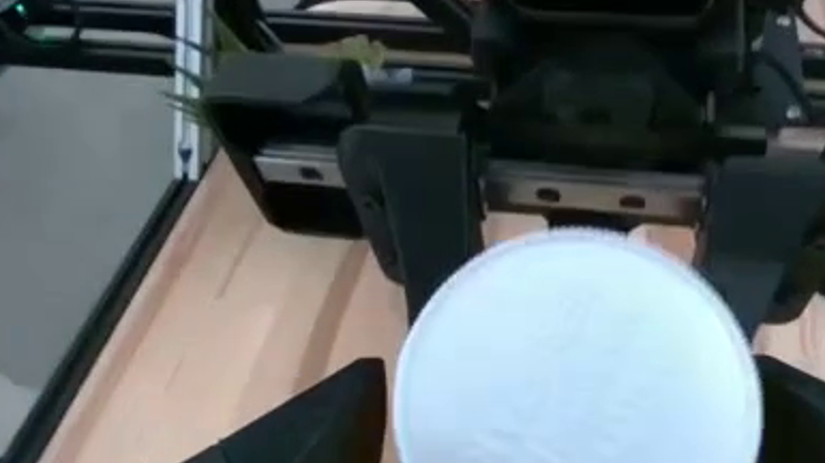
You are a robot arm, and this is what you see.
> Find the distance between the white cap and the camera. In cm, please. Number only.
8
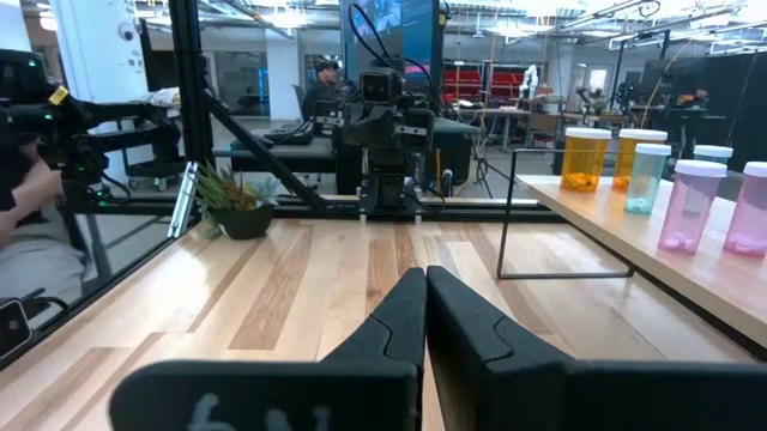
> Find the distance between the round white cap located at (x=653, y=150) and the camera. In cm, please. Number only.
39
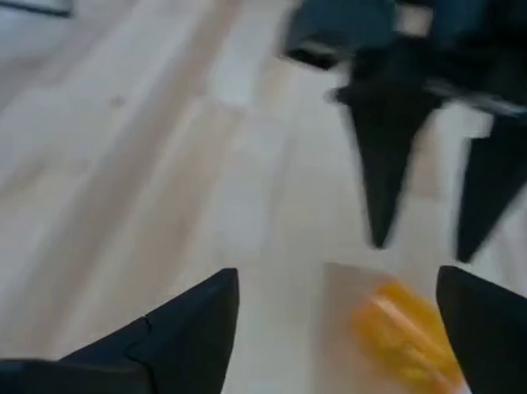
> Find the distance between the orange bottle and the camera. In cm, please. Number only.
22
